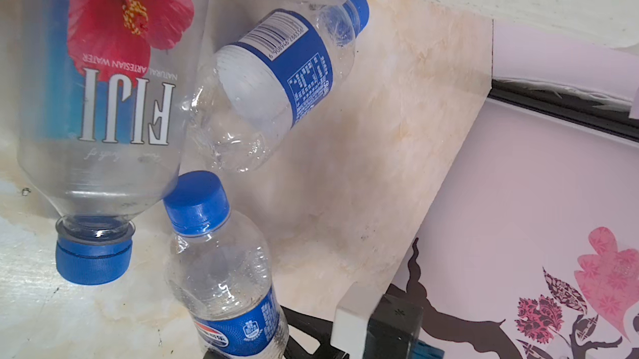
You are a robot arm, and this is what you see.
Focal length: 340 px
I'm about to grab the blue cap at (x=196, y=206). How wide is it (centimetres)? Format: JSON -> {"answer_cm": 3.0}
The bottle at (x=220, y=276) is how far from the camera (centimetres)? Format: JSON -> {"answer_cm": 19.7}
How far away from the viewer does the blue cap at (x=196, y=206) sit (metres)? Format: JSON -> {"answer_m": 0.174}
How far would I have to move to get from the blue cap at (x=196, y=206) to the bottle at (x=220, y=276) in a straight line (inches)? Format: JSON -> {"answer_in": 1.7}
